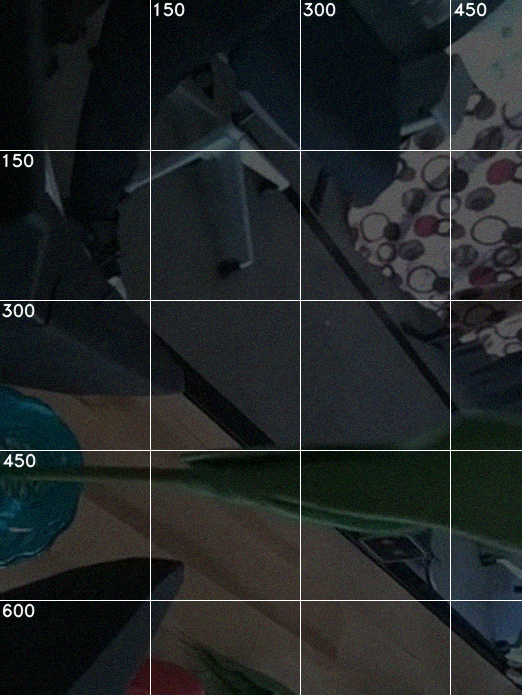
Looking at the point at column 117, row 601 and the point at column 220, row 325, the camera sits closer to the point at column 117, row 601.
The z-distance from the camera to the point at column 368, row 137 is 1.35 m.
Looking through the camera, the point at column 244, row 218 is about 1.67 m away.
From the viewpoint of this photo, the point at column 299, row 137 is 1.30 m away.
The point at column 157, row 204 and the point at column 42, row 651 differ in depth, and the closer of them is the point at column 42, row 651.
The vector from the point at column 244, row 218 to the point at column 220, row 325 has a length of 0.31 m.
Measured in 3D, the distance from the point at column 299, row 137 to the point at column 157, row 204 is 0.46 m.
